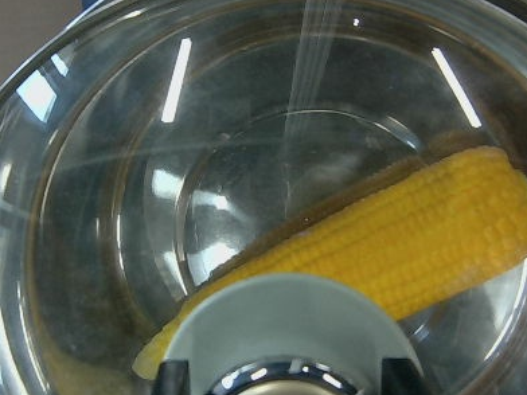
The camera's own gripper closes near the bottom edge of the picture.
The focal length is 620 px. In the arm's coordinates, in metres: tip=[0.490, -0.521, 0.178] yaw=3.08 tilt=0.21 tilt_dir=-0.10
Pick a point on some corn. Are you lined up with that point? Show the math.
Corn: at (430, 237)
Going straight down, the gripper lands at: (285, 393)
Gap right in the picture: about 0.044 m
Gap up in the picture: about 0.025 m
Picture right, in the arm's axes = (cos(yaw), sin(yaw)) = (cos(3.08), sin(3.08)) = (-0.998, 0.062)
Picture up, in the arm's axes = (-sin(yaw), cos(yaw)) = (-0.062, -0.998)
Move = gap right * picture right + gap up * picture up = 0.044 * (-0.998, 0.062) + 0.025 * (-0.062, -0.998) = (-0.045, -0.022) m
Target = tip + move = (0.490, -0.521) + (-0.045, -0.022) = (0.445, -0.543) m
Length of the move = sqrt((-0.045)^2 + (-0.022)^2) = 0.050 m
Lined up (within 0.02 m)? 0.050 >= 0.02, so no
